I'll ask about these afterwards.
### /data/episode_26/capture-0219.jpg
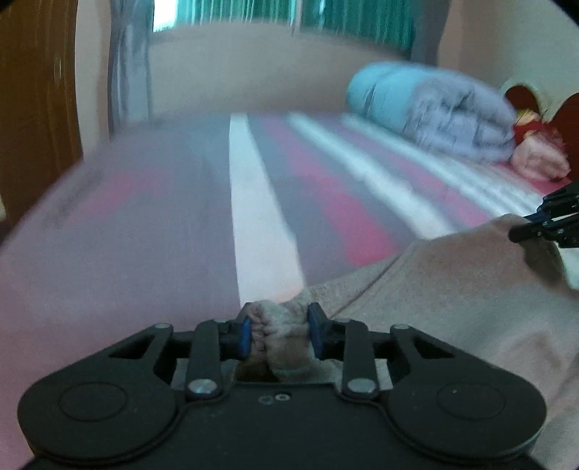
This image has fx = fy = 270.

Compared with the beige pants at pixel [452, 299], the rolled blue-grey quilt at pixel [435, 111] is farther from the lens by 48.8 centimeters.
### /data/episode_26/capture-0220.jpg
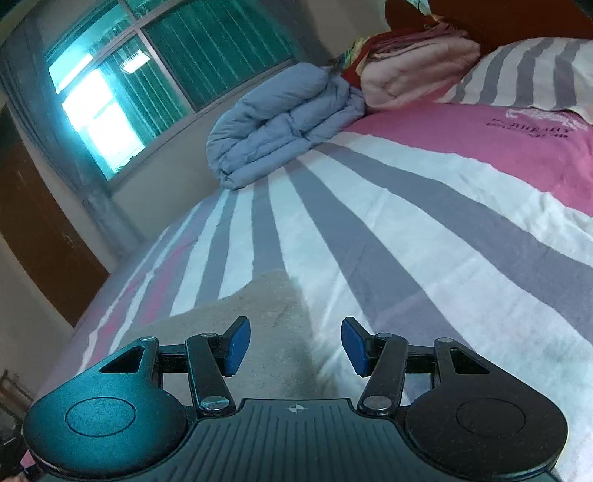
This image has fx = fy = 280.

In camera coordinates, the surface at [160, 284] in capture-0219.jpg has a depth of 20.6 centimeters.
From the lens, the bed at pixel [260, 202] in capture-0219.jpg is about 33.3 centimeters away.
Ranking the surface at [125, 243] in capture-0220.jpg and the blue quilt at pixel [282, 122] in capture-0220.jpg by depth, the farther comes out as the surface at [125, 243] in capture-0220.jpg.
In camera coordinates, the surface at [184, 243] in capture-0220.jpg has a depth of 68.5 centimeters.
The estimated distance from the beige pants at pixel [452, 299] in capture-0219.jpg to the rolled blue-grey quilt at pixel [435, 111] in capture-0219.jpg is 74.8 centimeters.
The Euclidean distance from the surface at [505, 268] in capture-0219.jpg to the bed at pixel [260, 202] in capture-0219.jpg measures 29.2 centimeters.
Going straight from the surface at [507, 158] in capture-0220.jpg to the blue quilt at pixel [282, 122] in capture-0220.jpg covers 73.2 centimeters.
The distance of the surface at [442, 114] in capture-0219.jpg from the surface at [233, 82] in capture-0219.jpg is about 102.6 centimeters.
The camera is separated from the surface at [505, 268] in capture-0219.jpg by 19.7 centimeters.
